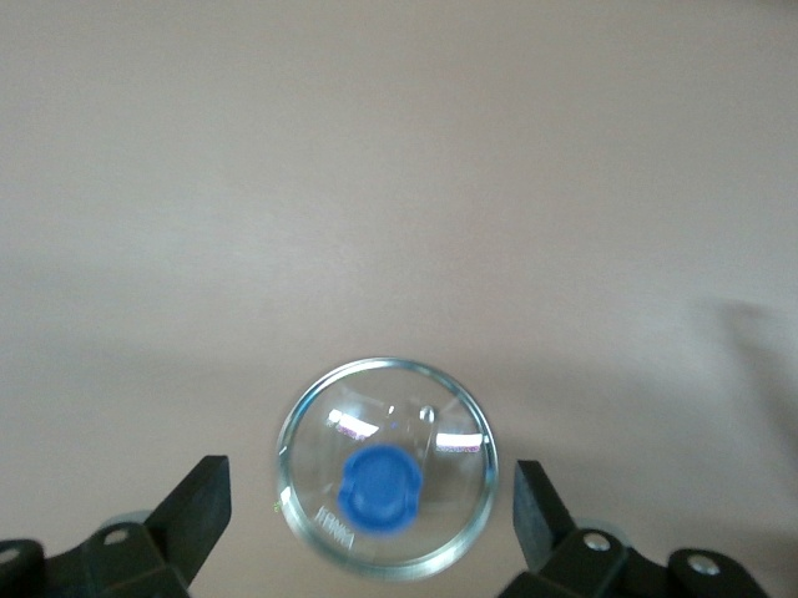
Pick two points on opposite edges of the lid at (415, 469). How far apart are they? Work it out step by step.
True span ≈ 17.4 cm
Edge pixels: (278, 469), (496, 469)
Span in the image = 496 - 278 = 218 px
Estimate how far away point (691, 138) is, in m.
0.381
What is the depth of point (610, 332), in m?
0.380
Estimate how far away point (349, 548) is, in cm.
38.3
